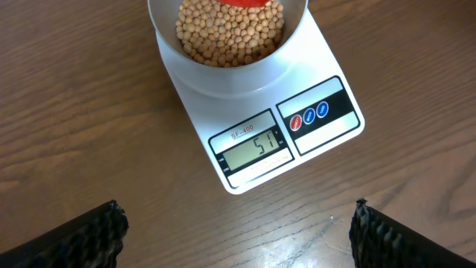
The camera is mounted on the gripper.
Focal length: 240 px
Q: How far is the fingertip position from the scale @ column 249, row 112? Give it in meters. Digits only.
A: 0.147
